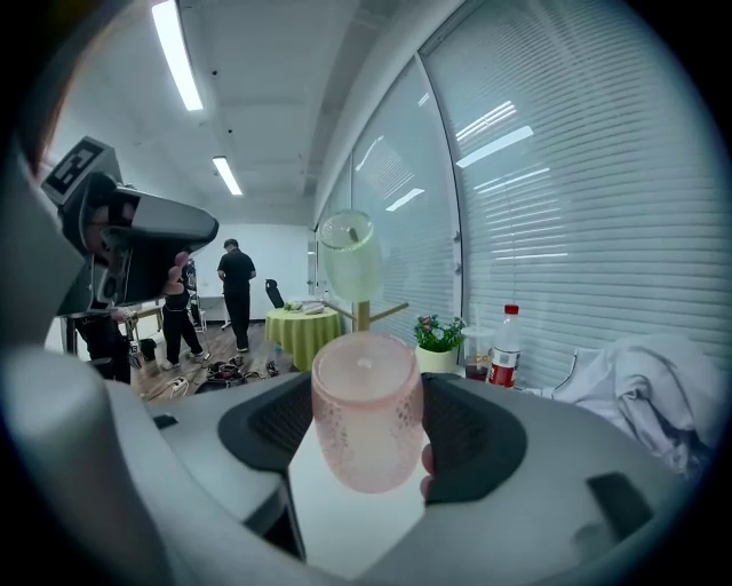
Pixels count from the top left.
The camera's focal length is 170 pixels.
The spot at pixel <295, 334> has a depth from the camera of 1.43 m.
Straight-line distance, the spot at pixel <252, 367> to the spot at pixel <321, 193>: 2.82 m.
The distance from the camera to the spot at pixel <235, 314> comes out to 2.04 m.
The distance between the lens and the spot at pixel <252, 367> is 1.69 m.
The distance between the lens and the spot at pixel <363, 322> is 0.26 m.
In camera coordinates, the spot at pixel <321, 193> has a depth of 2.72 m.
